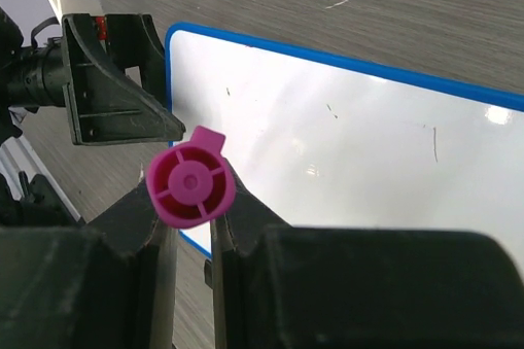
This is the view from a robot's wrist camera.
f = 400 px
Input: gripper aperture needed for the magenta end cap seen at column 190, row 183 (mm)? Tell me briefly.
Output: For the magenta end cap seen at column 190, row 183, the width is 18mm.
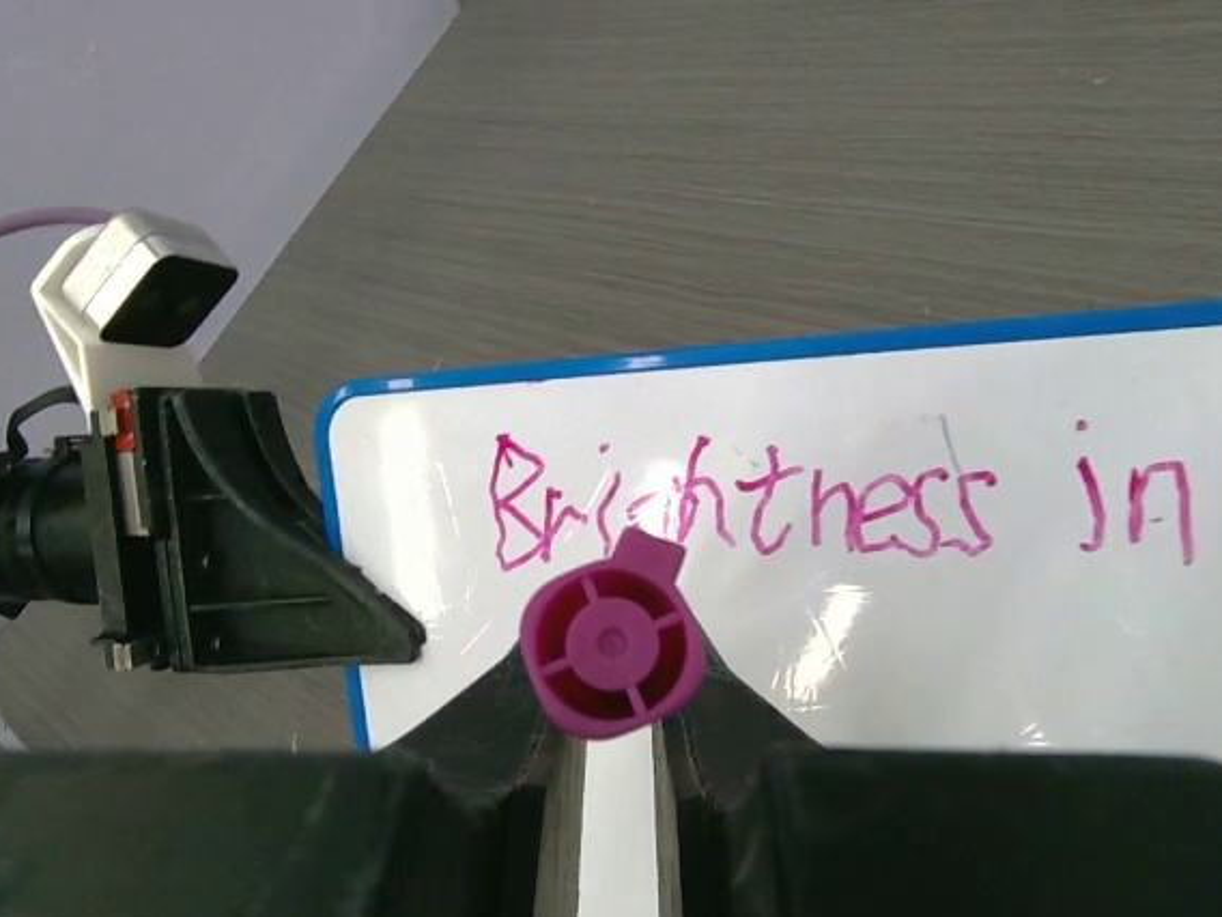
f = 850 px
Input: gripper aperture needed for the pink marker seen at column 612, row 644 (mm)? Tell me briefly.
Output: For the pink marker seen at column 612, row 644, the width is 16mm.
